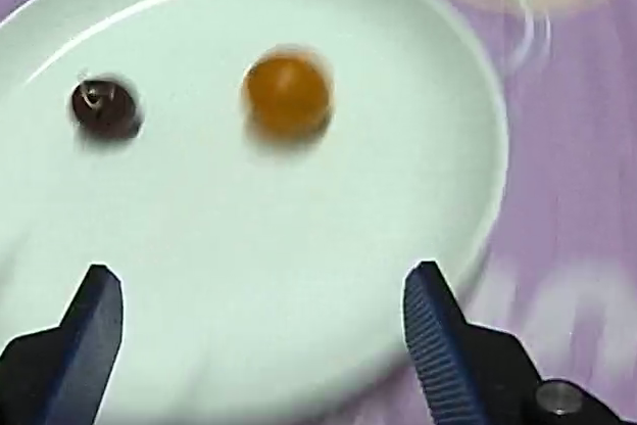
<question>With x counting up from the image's left edge, would assigning the orange at (289,103)'s x to the dark cherry at (102,108) by mistake give an x that is too small or too large?</question>
<answer>Too large.</answer>
<question>Slicing the image top to bottom at a point between the dark cherry at (102,108) and the orange at (289,103), would the dark cherry at (102,108) be in the left or right half?</question>
<answer>Left.</answer>
<question>If a lid made to fit the orange at (289,103) were put over the white plate at (261,265), would it be too small?</question>
<answer>Yes.</answer>
<question>Is the orange at (289,103) less likely than the white plate at (261,265) to fit entirely within the robot hand?</question>
<answer>No.</answer>
